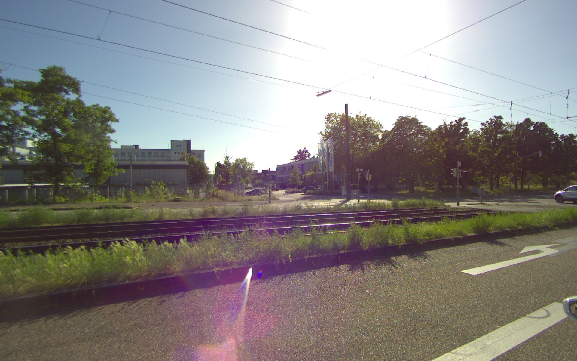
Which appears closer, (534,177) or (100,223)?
(100,223)

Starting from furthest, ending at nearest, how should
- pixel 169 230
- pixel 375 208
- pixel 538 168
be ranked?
pixel 538 168 → pixel 375 208 → pixel 169 230

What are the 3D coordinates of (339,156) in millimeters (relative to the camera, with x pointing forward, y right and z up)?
(59858, 9937, 5066)

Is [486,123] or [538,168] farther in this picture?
[538,168]

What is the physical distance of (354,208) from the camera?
16.3 metres

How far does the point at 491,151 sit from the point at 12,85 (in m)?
66.0

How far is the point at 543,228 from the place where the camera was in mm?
9929

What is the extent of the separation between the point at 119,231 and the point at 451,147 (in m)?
48.4

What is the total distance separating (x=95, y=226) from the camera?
9498 mm

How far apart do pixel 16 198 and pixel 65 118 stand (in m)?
8.92

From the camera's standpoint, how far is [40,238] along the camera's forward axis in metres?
7.63

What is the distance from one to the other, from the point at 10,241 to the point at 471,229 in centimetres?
1166

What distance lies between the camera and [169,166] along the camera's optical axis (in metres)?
44.4

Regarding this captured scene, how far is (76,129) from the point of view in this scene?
25.5m

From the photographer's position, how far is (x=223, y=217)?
1163 centimetres

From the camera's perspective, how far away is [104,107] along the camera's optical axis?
24723 millimetres

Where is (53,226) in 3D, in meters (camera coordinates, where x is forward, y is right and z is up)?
(8.93, -7.17, -1.27)

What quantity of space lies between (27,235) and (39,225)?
232 centimetres

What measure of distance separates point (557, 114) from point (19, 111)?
35.1 m

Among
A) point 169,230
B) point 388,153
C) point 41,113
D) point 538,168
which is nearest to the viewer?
point 169,230

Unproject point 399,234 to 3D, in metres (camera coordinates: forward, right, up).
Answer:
(6.97, 2.57, -1.16)

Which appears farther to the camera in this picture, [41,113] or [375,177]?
[375,177]

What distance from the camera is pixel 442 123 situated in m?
47.5
